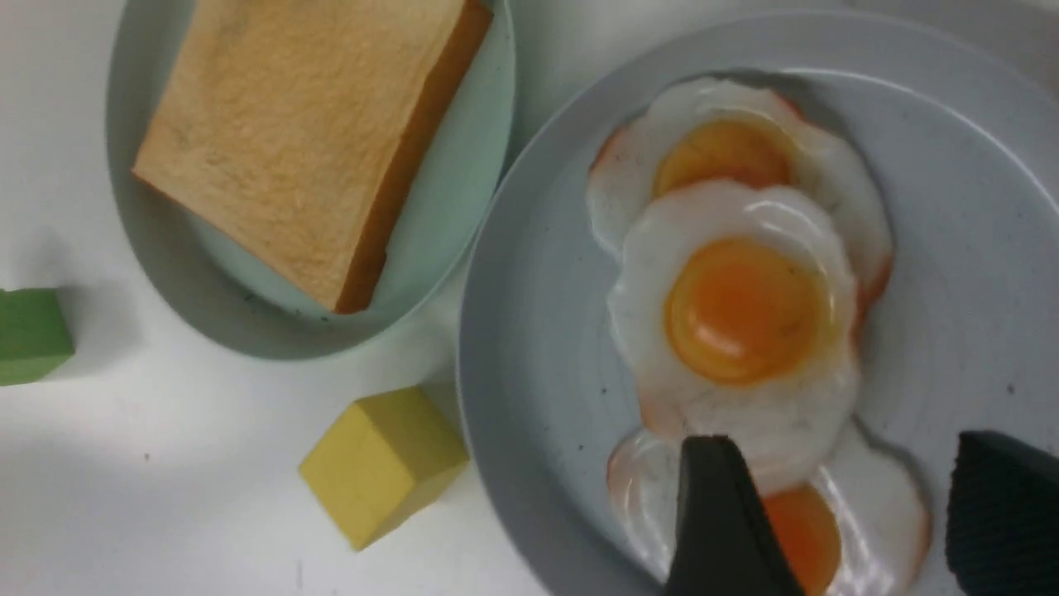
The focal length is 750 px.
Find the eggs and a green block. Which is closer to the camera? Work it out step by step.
Eggs: pixel (745, 307), depth ≈ 20.1 cm
Green block: pixel (29, 335), depth ≈ 33.8 cm
Comparison: 20.1 < 33.8
Closer: eggs
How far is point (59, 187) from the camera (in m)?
0.355
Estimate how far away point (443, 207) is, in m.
0.266
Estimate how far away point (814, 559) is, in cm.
20.6
